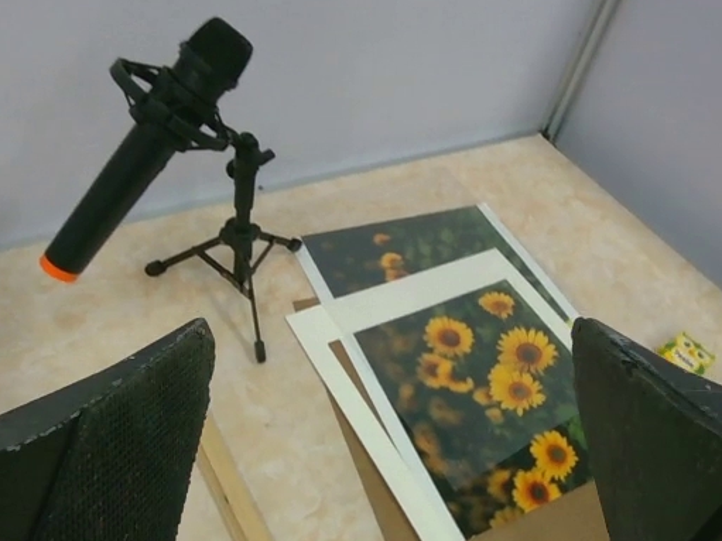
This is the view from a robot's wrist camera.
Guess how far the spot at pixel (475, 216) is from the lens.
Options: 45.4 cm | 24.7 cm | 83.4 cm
83.4 cm
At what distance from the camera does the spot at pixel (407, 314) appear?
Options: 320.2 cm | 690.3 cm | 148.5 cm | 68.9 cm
68.9 cm
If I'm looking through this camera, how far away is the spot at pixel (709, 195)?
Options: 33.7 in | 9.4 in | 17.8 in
33.7 in
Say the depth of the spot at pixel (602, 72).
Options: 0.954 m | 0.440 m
0.954 m
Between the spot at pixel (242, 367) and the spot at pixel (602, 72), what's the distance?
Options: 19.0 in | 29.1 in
29.1 in
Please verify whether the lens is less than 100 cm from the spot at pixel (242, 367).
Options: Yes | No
Yes
